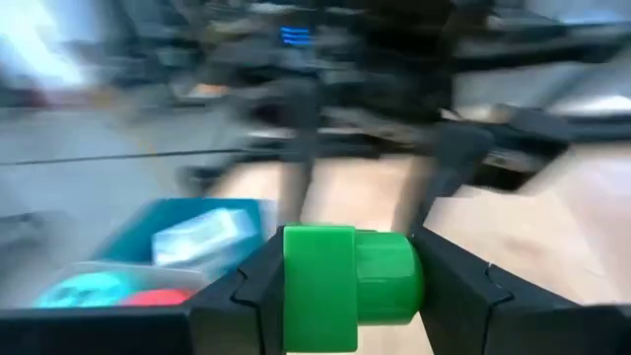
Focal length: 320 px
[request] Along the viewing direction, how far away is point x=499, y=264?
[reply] around 33.8 cm
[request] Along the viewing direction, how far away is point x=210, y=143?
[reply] around 326.6 cm
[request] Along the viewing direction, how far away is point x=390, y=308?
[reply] around 8.1 cm
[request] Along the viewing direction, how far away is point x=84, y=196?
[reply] around 283.3 cm
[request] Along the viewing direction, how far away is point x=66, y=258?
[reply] around 205.9 cm
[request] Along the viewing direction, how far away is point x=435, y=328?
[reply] around 8.3 cm
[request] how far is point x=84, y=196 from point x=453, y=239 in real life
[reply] around 333.2 cm
